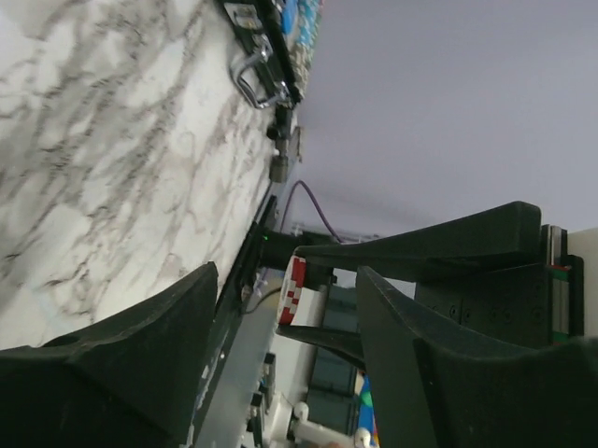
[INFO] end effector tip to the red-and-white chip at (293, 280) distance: 1.7 inches
